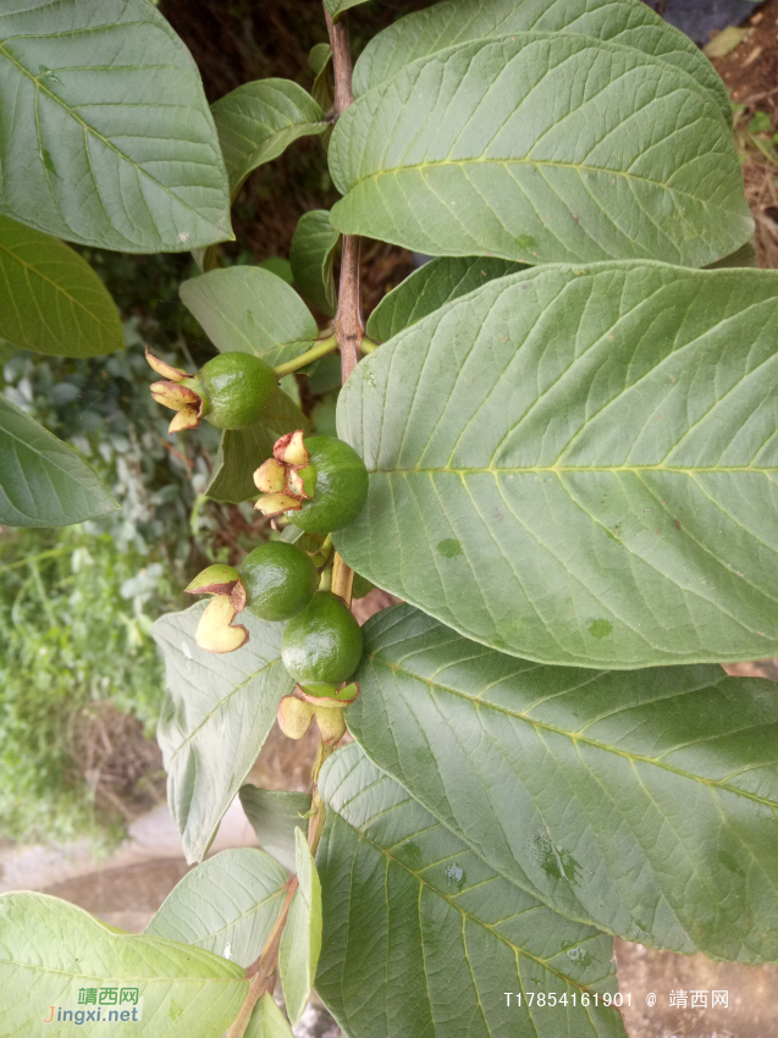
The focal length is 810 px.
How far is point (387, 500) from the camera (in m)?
0.184
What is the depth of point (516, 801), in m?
0.188
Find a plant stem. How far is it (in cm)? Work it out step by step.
Pixel: (308, 357)
Edges: (276, 374), (336, 341)
Size in the image = sqrt((336 - 276)^2 + (374 - 341)^2) = 68 px
Physical size ≈ 2.0 cm
Distance = focal length * physical size / size in the image = 810 * 2.0 / 68 = 23.8 cm
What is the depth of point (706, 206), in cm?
19.2
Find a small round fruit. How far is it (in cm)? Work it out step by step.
Pixel: (321, 642)
Edges: (310, 685), (335, 595)
Size in the image = sqrt((335 - 310)^2 + (685 - 595)^2) = 93 px
Physical size ≈ 2.2 cm
Distance = focal length * physical size / size in the image = 810 * 2.2 / 93 = 19.2 cm
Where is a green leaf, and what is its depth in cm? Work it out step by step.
Pixel: (542, 158)
Edges: (330, 147), (740, 169)
Size in the image = sqrt((740 - 330)^2 + (169 - 147)^2) = 411 px
Physical size ≈ 9.7 cm
Distance = focal length * physical size / size in the image = 810 * 9.7 / 411 = 19.1 cm
